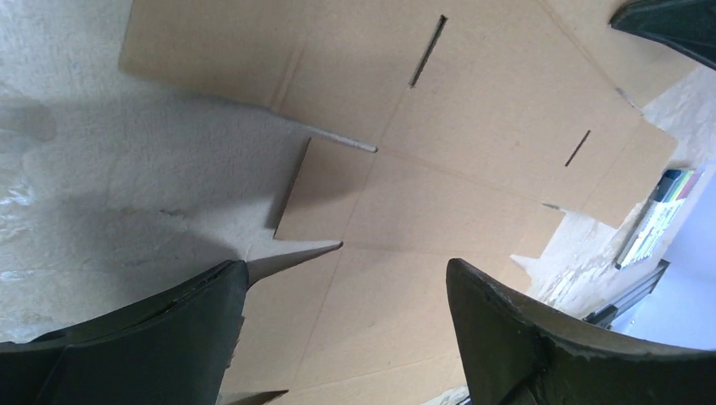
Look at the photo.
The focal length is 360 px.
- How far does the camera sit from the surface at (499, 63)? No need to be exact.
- 18 cm
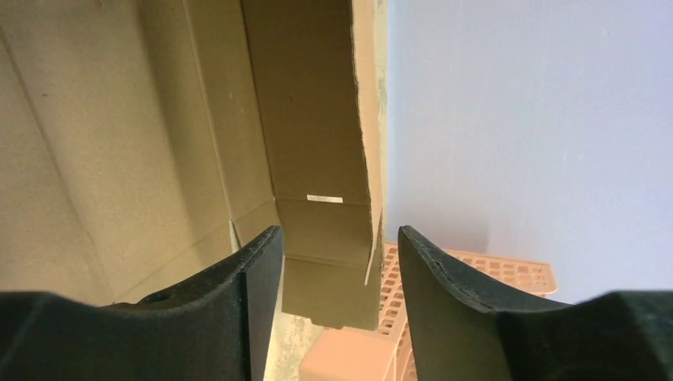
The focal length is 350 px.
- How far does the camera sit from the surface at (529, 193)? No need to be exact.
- 59 cm
